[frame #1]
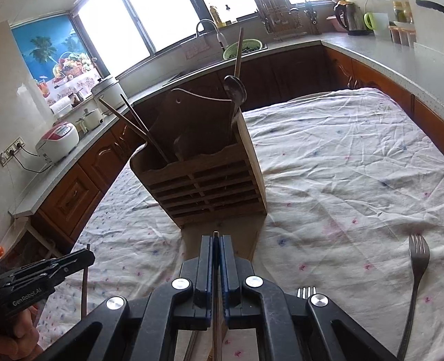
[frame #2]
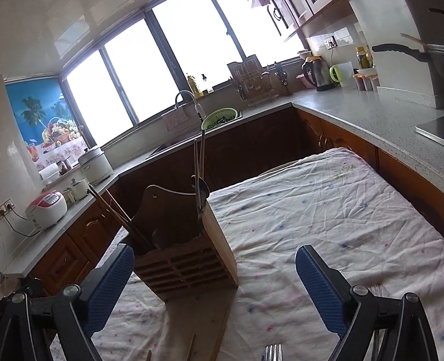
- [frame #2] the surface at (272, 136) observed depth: 138 cm
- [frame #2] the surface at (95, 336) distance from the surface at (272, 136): 138 cm
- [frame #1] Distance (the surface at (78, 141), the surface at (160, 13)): 152 cm
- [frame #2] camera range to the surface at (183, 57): 187 cm
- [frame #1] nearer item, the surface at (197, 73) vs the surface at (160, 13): The surface at (197, 73)
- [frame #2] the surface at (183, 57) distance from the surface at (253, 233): 204 cm
